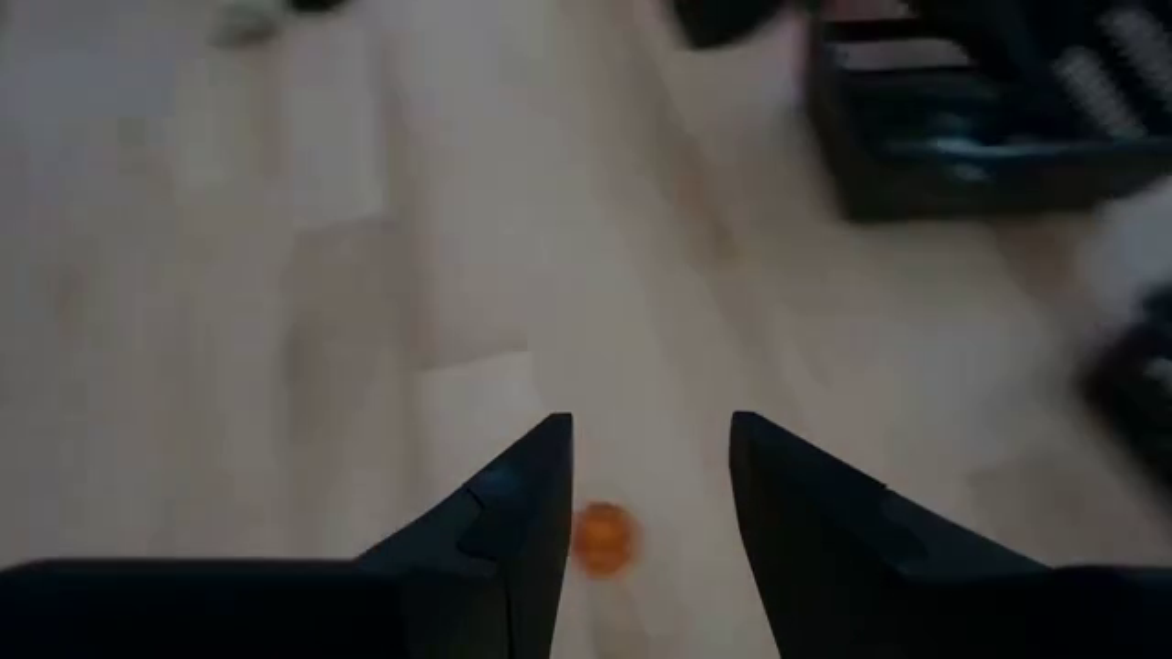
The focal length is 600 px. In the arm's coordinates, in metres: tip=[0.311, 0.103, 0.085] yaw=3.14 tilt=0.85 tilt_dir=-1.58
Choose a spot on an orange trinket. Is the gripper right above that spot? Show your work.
Orange trinket: pixel (603, 537)
Spot straight below the gripper: (623, 529)
Offset right in the picture ≈ -0.006 m
Offset up in the picture ≈ -0.003 m
Picture right, in the arm's axes = (cos(yaw), sin(yaw)) = (cos(3.14), sin(3.14)) = (-1.000, 0.002)
Picture up, in the arm's axes = (-sin(yaw), cos(yaw)) = (-0.002, -1.000)
Move = offset right × picture right + offset up × picture up = -0.006 × (-1.000, 0.002) + (-0.003) × (-0.002, -1.000) = (0.006, 0.003) m
Goal = tip + move = (0.311, 0.103) + (0.006, 0.003) = (0.317, 0.106) m
Length of the move = √(0.006² + 0.003²) = 0.007 m
Lined up (within 0.02 m)? 0.007 < 0.02, so yes
